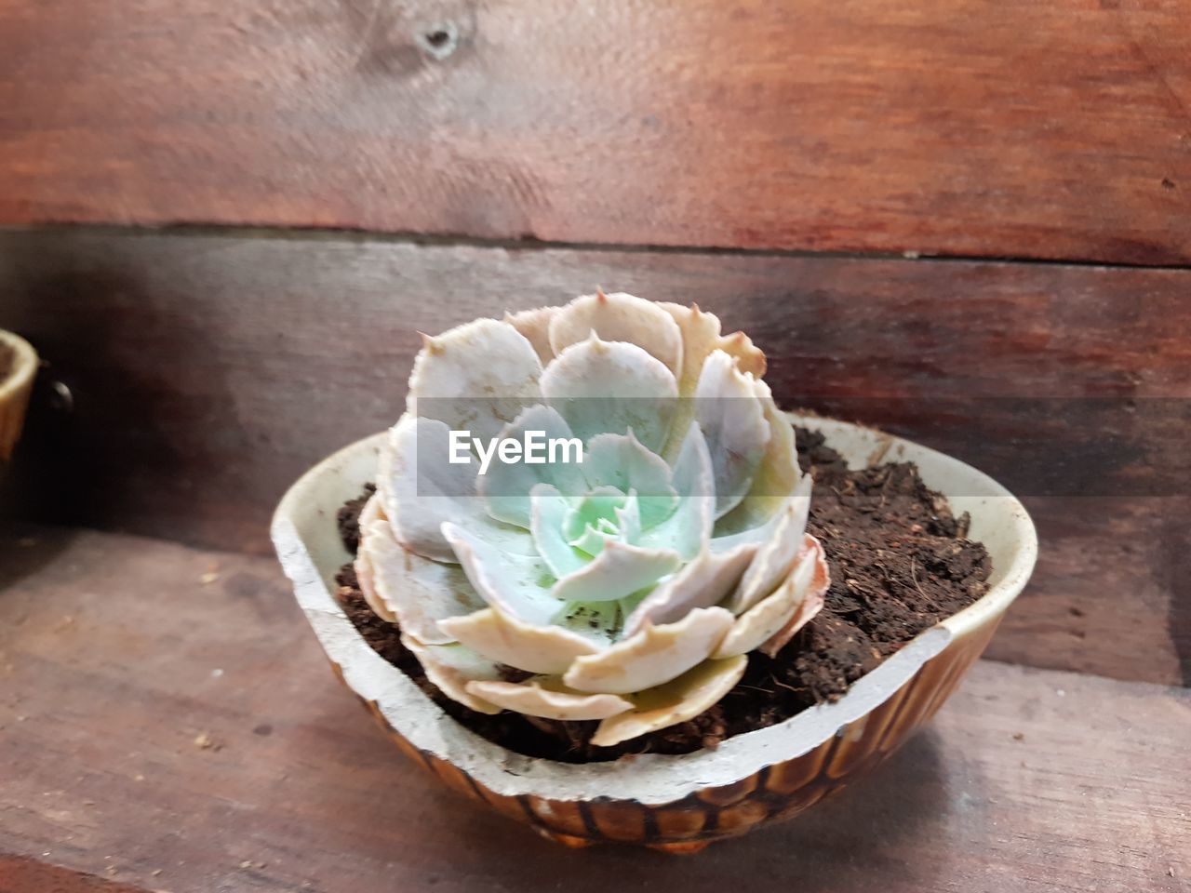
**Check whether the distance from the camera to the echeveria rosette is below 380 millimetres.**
yes

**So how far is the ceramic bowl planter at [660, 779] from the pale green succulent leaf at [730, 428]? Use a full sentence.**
The distance of the ceramic bowl planter at [660, 779] from the pale green succulent leaf at [730, 428] is about 74 millimetres.

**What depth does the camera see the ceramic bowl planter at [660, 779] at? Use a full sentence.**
The estimated depth of the ceramic bowl planter at [660, 779] from the camera is 223 millimetres.

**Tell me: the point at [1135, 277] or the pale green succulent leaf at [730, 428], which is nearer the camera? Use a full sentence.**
Of the two, the point at [1135, 277] and the pale green succulent leaf at [730, 428], the one nearest the camera is the pale green succulent leaf at [730, 428].

